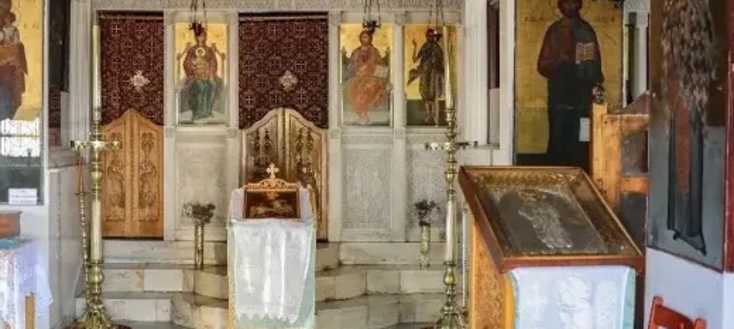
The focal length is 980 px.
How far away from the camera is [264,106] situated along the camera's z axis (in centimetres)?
937

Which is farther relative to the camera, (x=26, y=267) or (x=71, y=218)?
(x=71, y=218)

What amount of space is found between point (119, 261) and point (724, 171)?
20.9 ft

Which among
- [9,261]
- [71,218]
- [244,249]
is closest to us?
[244,249]

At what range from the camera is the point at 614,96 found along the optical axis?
741 cm

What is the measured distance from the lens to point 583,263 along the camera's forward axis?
4143 millimetres

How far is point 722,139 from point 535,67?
11.7 ft

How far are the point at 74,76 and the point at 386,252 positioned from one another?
130 inches

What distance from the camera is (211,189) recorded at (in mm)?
9380

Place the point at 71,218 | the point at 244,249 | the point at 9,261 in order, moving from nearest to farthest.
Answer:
the point at 244,249
the point at 9,261
the point at 71,218

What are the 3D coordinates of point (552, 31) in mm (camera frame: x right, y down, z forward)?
(1353, -975, 7371)

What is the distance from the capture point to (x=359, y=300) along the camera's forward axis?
8.42 m

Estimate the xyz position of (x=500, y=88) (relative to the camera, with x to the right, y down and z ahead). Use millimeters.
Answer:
(1031, -595, 7794)

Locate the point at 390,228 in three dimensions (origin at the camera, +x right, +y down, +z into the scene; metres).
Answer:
(0.22, 0.61, 9.48)

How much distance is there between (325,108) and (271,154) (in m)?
0.68

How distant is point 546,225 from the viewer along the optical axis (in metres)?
4.36

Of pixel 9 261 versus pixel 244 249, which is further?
pixel 9 261

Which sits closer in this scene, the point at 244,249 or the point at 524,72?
the point at 244,249

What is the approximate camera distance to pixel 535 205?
14.8 feet

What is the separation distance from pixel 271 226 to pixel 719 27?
2628 millimetres

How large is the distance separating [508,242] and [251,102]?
5.54 m

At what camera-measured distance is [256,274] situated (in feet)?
18.3

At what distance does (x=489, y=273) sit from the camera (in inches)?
175
